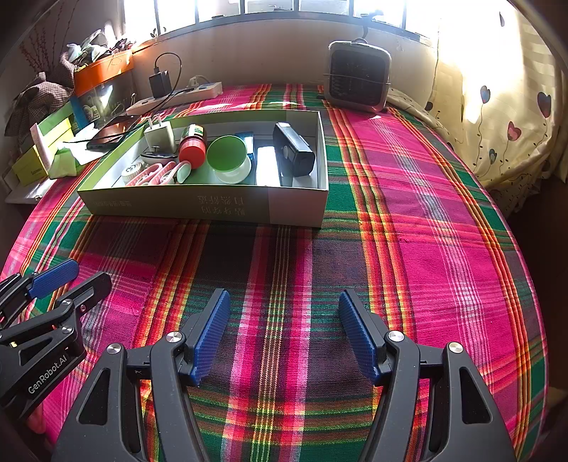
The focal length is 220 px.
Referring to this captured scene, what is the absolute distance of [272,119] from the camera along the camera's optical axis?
228 mm

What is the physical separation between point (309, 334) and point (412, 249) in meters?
0.100

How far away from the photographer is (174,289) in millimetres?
128

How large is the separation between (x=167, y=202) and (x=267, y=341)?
12.2cm

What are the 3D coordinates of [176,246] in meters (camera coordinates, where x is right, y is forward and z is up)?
(-0.078, 0.148, -0.006)

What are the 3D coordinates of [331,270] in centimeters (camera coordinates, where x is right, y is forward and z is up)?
(3.1, 13.6, -2.0)

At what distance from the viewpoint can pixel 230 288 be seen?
0.129m

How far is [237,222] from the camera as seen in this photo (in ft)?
0.528

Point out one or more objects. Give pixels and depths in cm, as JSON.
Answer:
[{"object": "black block", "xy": [294, 149], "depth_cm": 17.8}]

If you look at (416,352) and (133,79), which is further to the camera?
(133,79)

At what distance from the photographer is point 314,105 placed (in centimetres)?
34.3

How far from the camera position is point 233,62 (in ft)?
1.439

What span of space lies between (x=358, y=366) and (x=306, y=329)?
0.036 meters

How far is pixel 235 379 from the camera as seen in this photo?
0.312 feet

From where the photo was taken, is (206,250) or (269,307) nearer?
(269,307)

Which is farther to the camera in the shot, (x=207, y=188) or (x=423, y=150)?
(x=423, y=150)

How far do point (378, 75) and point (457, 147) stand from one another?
278 mm

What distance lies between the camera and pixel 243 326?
0.114m
